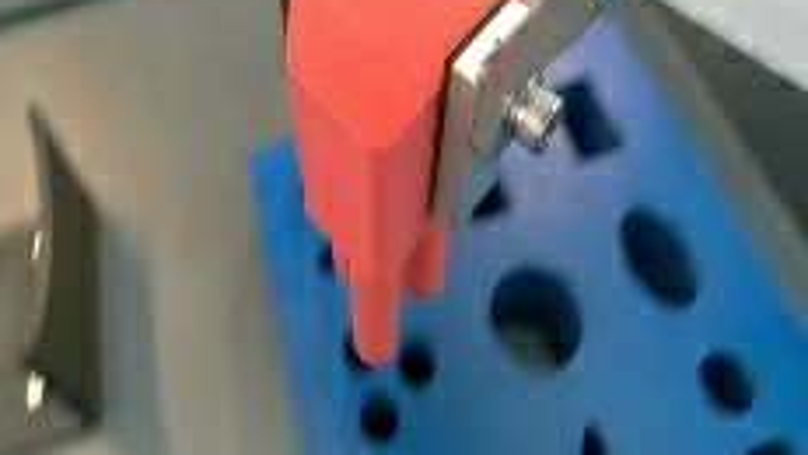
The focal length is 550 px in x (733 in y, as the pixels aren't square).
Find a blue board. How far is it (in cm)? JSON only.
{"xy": [617, 309], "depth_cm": 25.5}
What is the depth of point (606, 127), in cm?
31.0
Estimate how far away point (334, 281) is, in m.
0.274
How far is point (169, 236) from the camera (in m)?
0.355
